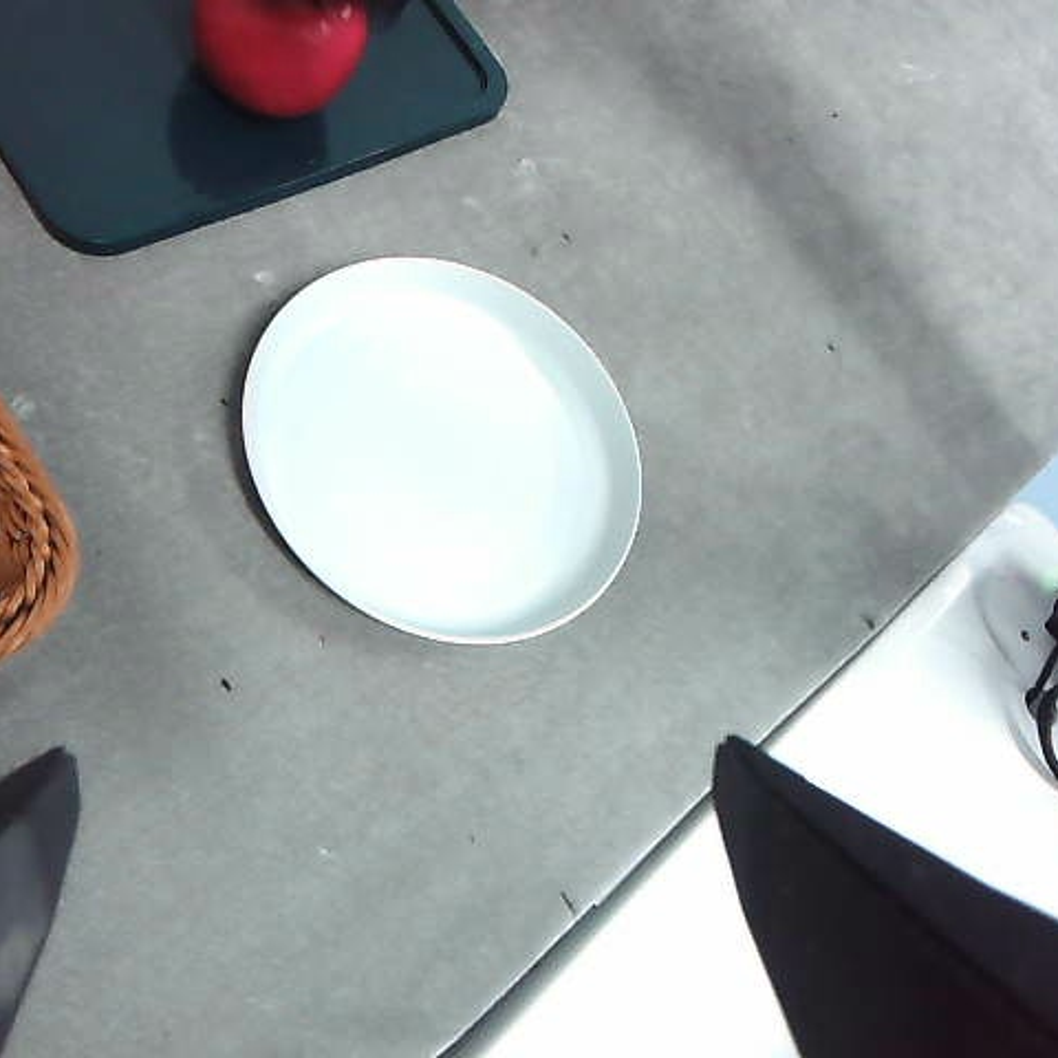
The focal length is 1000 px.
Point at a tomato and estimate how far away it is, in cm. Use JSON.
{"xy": [276, 47], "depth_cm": 45.0}
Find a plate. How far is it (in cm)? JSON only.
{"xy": [439, 446], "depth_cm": 45.4}
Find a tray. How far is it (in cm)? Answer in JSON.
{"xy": [98, 135], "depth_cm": 45.6}
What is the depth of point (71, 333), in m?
0.420
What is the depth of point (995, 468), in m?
0.576
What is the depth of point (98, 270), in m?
0.435
